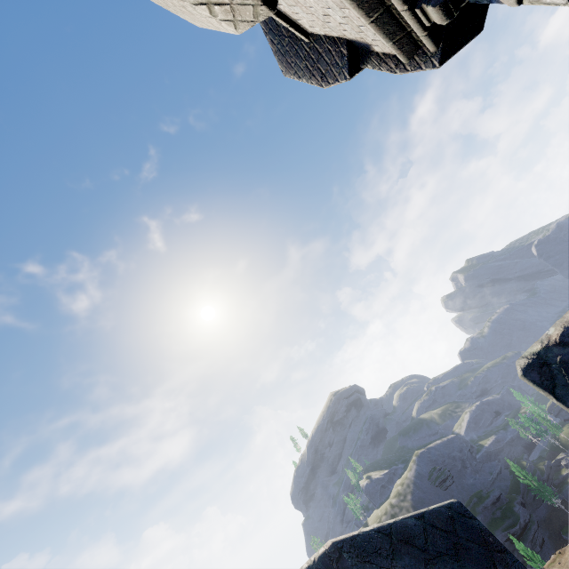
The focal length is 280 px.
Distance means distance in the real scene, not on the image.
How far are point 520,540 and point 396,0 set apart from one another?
109m

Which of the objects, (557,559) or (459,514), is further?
(557,559)

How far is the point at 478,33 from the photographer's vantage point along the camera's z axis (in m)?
3.72

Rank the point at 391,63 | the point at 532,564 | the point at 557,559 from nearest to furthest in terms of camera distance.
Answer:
the point at 391,63
the point at 557,559
the point at 532,564

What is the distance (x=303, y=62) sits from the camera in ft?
16.4

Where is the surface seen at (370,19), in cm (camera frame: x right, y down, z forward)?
(93, -289, 310)

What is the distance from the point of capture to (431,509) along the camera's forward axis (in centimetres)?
225

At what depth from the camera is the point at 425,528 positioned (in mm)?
2098

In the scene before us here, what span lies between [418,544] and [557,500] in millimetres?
111088

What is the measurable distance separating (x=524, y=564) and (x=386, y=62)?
108 metres

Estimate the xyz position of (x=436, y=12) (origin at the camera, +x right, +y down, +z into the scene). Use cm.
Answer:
(150, -269, 281)

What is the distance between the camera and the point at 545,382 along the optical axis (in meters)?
0.97

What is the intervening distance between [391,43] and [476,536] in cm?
506

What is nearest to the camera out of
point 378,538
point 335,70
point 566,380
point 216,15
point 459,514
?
point 566,380

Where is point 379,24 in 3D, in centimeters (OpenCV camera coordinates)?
(106, -291, 318)

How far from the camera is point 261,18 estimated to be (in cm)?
338

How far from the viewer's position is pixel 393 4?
296 centimetres

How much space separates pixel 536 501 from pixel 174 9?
4762 inches

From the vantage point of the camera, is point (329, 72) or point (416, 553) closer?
point (416, 553)

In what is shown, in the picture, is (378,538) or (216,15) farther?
(216,15)

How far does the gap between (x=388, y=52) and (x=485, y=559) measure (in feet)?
18.2

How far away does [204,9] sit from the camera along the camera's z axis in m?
3.31

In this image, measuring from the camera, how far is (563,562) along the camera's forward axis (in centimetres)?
3559
